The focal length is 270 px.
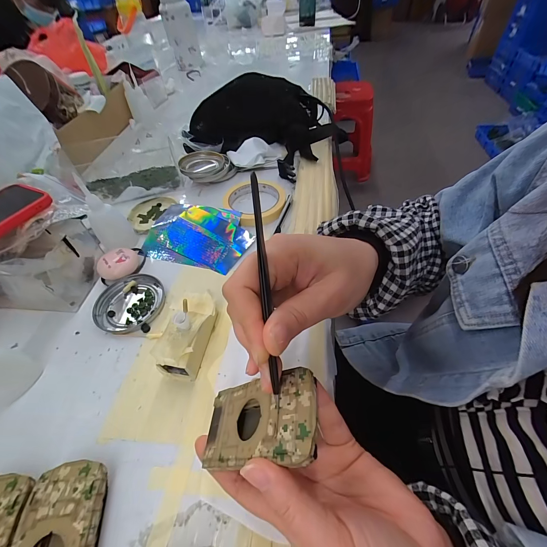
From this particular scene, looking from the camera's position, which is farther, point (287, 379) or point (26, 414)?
point (26, 414)

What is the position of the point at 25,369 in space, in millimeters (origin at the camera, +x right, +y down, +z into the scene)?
(-243, 94, 263)

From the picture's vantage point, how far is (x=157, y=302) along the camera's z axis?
32.1cm

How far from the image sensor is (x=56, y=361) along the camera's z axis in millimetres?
284

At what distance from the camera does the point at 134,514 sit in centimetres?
20.2

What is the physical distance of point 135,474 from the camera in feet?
0.710

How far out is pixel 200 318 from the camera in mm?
267

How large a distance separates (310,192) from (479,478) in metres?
0.374

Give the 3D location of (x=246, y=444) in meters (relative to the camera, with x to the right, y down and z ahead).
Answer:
(-0.016, 0.104, 0.163)

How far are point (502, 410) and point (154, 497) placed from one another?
0.873 ft

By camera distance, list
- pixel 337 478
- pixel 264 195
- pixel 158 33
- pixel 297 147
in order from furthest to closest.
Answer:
pixel 158 33, pixel 297 147, pixel 264 195, pixel 337 478

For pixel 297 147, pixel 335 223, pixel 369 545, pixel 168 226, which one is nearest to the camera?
pixel 369 545

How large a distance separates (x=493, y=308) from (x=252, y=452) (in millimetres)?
204

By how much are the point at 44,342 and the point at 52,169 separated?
0.927 ft

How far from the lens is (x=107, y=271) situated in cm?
33.5

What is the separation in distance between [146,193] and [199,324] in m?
0.309

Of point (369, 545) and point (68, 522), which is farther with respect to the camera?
point (68, 522)

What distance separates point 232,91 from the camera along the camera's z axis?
528mm

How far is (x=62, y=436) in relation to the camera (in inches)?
9.31

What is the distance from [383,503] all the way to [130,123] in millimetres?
847

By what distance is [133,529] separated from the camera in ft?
0.645

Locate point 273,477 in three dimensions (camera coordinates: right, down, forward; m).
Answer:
(0.000, 0.104, 0.136)

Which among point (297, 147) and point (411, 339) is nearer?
point (411, 339)
